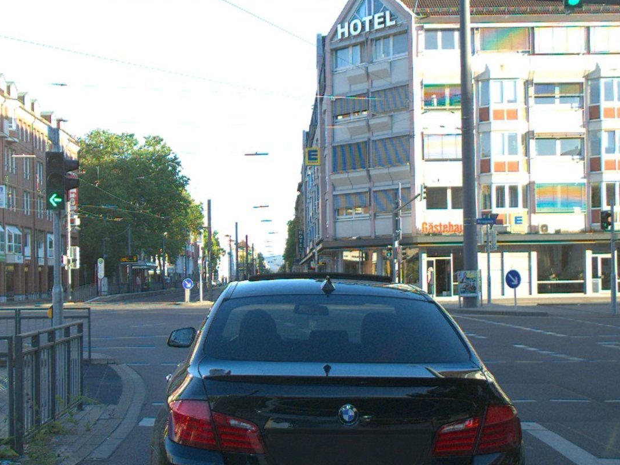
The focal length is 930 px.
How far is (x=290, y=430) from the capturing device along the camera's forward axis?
12.5ft

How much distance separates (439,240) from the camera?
5659cm

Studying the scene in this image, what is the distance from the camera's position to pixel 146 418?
9.34m

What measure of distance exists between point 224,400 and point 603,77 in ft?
192

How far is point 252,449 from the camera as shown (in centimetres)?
387

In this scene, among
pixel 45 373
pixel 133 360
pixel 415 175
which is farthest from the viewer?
pixel 415 175

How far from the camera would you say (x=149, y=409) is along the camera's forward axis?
33.4ft

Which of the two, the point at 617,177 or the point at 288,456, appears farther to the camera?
the point at 617,177

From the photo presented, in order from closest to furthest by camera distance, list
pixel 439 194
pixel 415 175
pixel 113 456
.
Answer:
pixel 113 456 < pixel 415 175 < pixel 439 194

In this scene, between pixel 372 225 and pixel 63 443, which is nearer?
pixel 63 443

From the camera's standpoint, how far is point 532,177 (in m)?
58.3

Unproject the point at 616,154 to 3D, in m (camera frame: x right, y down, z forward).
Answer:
(18.57, -4.45, 58.47)

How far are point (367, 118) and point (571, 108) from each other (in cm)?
1238

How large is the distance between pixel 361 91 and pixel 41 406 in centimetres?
5387

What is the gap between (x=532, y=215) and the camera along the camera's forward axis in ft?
191

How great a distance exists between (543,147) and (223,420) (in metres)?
62.7

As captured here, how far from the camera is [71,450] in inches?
301

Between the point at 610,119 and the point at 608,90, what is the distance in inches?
221

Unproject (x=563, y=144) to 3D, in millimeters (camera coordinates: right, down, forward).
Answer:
(16435, -5442, 62503)

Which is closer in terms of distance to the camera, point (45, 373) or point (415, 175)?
point (45, 373)

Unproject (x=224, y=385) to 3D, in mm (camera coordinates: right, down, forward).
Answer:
(-350, 599, 3799)

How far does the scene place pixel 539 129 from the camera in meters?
58.3

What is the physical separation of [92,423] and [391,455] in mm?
5612
